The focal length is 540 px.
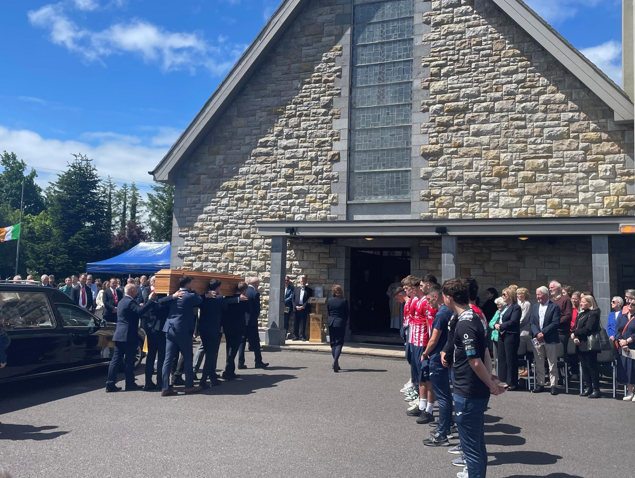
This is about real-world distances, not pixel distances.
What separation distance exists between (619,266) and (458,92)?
18.6 ft

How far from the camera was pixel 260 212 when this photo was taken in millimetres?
15297

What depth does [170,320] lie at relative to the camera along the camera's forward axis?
27.6 ft

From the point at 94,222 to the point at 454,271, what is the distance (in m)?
29.9

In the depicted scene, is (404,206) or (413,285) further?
(404,206)

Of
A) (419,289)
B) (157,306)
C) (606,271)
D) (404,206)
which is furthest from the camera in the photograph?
(404,206)

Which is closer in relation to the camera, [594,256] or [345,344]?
[594,256]

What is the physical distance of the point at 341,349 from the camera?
10.6m

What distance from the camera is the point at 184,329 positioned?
8.39 metres

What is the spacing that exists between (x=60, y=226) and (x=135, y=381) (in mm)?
29462

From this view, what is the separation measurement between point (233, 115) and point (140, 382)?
8925mm

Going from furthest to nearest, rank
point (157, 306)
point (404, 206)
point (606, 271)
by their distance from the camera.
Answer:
point (404, 206) → point (606, 271) → point (157, 306)

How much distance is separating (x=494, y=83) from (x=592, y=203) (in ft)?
12.1

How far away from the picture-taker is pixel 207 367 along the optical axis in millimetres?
8984

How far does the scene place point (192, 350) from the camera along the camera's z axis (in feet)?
29.4

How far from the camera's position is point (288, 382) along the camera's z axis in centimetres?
930

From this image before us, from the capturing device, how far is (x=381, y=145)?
47.3 ft

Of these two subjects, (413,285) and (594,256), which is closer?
(413,285)

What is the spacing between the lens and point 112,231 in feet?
154

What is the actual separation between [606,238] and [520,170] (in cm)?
264

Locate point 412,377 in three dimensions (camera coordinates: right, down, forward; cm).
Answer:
(139, 201, 787)

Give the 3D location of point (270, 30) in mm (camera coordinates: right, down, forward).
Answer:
(-1317, -5835, 15141)

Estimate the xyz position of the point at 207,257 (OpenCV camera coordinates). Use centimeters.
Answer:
(-321, 54, 1578)
